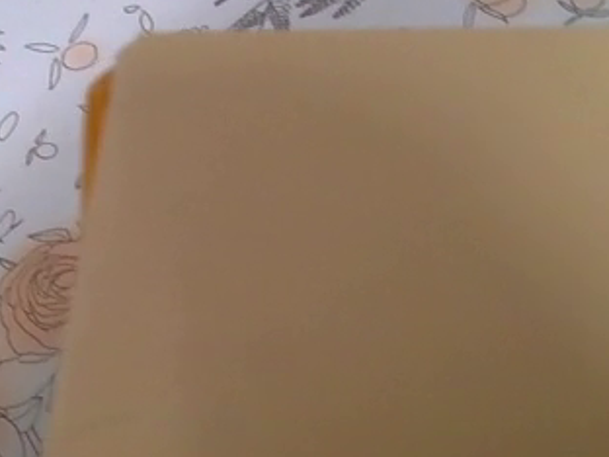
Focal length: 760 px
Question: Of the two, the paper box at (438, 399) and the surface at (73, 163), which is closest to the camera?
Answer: The paper box at (438, 399) sits closer.

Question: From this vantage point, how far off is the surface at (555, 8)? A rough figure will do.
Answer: It's roughly 18 cm from the lens.

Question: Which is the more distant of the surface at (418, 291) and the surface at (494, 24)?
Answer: It would be the surface at (494, 24).

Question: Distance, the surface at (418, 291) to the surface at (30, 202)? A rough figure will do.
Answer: Straight line: 14 cm.

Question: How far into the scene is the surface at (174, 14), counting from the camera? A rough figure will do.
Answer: Somewhere near 19 cm.

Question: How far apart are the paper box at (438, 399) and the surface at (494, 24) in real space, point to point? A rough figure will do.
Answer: They're about 15 cm apart.

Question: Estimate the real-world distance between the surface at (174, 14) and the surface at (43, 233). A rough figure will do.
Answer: approx 7 cm

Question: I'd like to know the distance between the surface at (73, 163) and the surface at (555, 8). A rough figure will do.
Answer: 11 cm

